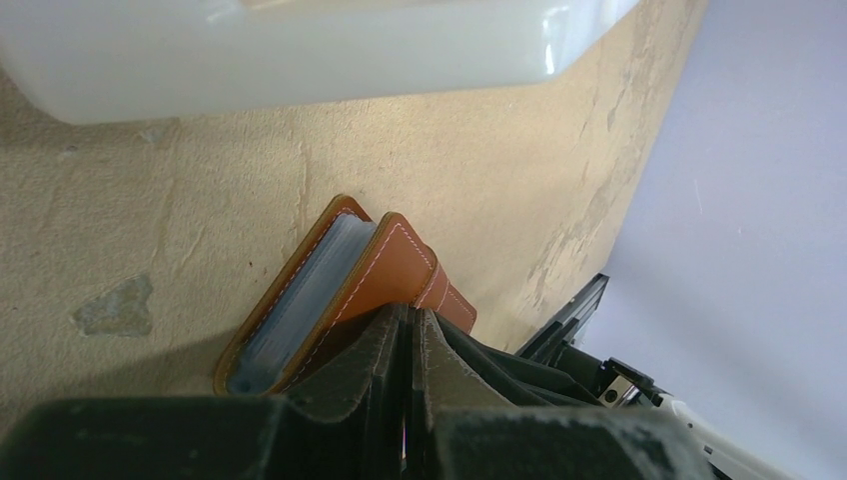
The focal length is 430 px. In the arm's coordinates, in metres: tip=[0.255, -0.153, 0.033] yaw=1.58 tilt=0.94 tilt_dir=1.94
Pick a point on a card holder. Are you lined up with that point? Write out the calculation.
Card holder: pixel (398, 274)
Spot straight below the gripper: (344, 280)
Gap right in the image: about 0.001 m
Gap up in the image: about 0.013 m
Image right, in the arm's axes = (cos(yaw), sin(yaw)) = (cos(1.58), sin(1.58)) = (-0.009, 1.000)
Image up, in the arm's axes = (-sin(yaw), cos(yaw)) = (-1.000, -0.009)
Move = gap right * image right + gap up * image up = 0.001 * (-0.009, 1.000) + 0.013 * (-1.000, -0.009) = (-0.013, 0.001) m
Goal = tip + move = (0.255, -0.153) + (-0.013, 0.001) = (0.242, -0.152) m
Distance to move = sqrt((-0.013)^2 + 0.001^2) = 0.013 m
Lined up (within 0.02 m)? 0.013 < 0.02, so yes
